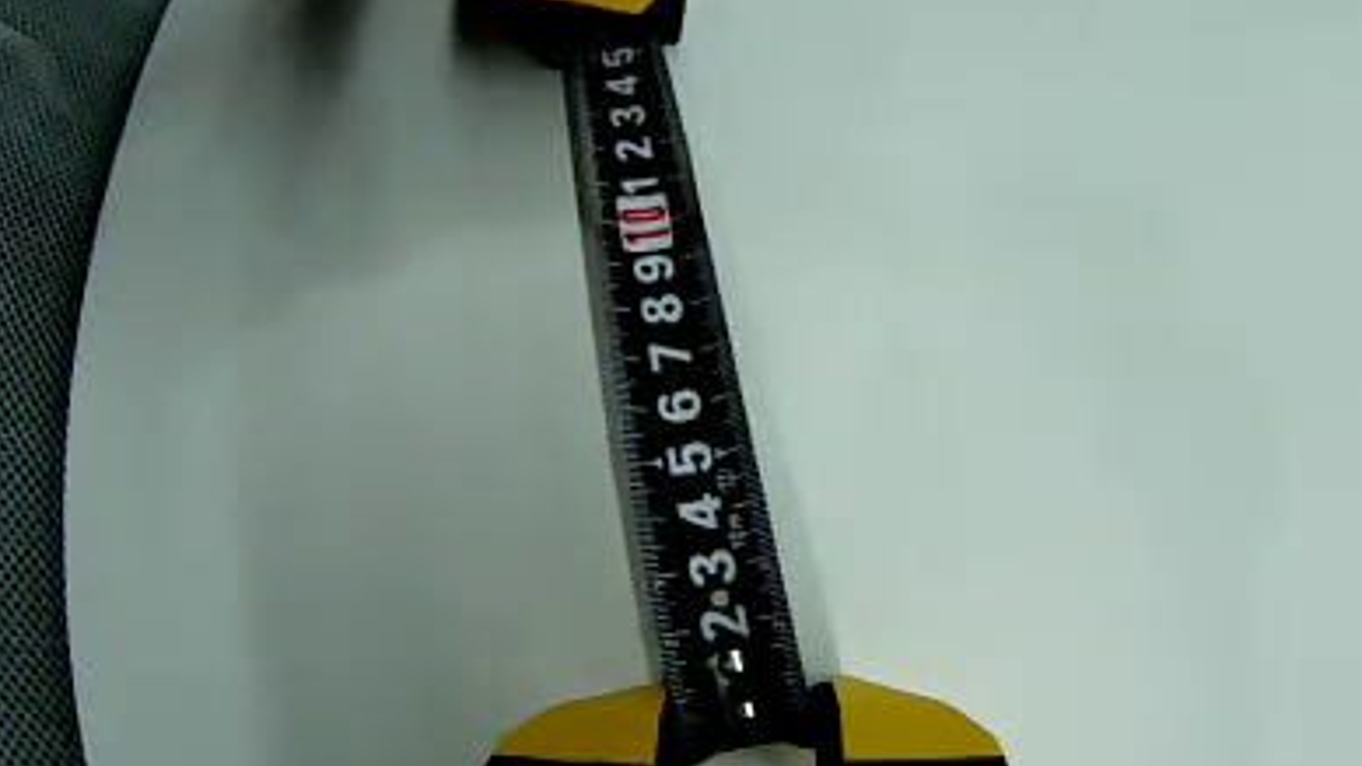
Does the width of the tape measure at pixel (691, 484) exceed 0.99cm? Yes.
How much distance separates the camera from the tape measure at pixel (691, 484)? 118mm, roughly.
